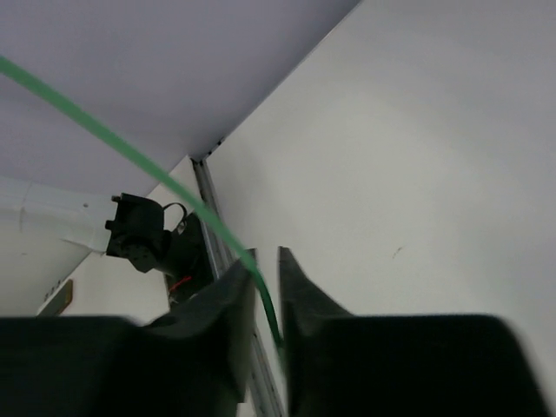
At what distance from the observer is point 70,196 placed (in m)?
0.43

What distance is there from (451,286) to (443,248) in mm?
36

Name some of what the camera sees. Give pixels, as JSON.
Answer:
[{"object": "green cable", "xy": [130, 152]}]

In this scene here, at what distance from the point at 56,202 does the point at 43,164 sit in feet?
1.10

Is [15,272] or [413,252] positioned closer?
[413,252]

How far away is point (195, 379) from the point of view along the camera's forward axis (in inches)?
2.14

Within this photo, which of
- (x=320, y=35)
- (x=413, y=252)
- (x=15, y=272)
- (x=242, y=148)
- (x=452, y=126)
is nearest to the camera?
(x=413, y=252)

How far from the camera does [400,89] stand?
0.44 meters

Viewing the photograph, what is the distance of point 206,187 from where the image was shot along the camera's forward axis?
642mm

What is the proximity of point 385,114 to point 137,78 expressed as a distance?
461mm

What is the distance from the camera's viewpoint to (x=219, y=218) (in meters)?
0.57

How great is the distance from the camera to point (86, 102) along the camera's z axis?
63.2 cm

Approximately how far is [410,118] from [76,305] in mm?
793

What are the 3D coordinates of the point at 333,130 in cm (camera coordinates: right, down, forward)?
(7.6, -11.4, 48.8)

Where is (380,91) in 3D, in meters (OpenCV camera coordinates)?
(0.136, -0.161, 0.461)

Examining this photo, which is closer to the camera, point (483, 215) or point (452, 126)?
point (483, 215)

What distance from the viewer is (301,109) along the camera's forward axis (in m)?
0.56

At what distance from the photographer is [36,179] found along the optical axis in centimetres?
69.3
